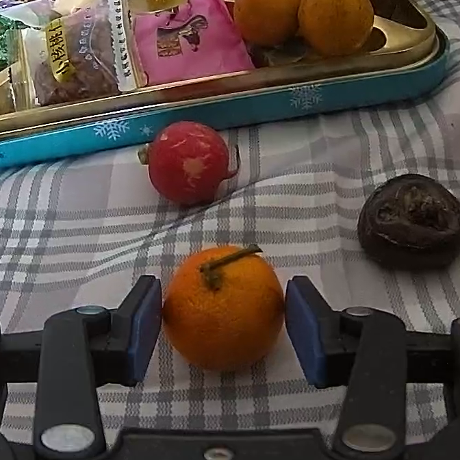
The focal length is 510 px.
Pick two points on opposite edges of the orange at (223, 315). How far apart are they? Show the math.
Physical size ~ 3.8 cm
Endpoints: (223, 246), (223, 370)
Apparent size = 370 - 246 = 124 px
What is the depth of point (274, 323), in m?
0.144
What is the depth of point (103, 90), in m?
0.250
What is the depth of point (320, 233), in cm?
20.1
